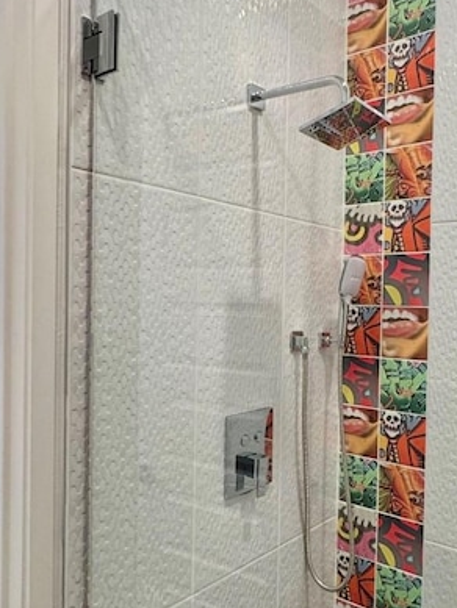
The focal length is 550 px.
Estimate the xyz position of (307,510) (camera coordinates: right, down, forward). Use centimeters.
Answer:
(20, 49, 128)

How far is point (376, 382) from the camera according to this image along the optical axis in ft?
4.21

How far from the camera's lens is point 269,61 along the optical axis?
3.83ft

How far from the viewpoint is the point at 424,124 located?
3.93ft

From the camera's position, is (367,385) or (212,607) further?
(367,385)

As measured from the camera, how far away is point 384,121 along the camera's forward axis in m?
1.26

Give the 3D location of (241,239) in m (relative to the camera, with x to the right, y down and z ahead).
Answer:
(0.04, -0.13, 1.15)

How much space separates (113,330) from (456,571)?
0.88 metres

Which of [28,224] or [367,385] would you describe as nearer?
[28,224]

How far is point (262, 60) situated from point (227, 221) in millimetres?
348

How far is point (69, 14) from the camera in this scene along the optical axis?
950 mm

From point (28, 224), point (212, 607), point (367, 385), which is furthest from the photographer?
point (367, 385)

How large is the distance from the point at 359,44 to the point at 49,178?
82 centimetres

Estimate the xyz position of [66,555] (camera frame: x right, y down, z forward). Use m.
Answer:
(-0.25, 0.41, 0.95)

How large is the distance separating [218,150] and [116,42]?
0.82 ft

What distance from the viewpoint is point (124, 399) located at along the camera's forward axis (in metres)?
1.00

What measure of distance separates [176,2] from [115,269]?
505 mm

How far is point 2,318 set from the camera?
94 centimetres

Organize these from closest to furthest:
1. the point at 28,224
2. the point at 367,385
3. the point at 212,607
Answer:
the point at 28,224 → the point at 212,607 → the point at 367,385

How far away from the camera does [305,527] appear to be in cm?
127

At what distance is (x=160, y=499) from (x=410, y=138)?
94 cm

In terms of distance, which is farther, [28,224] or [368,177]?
[368,177]

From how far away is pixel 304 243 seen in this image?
1251mm
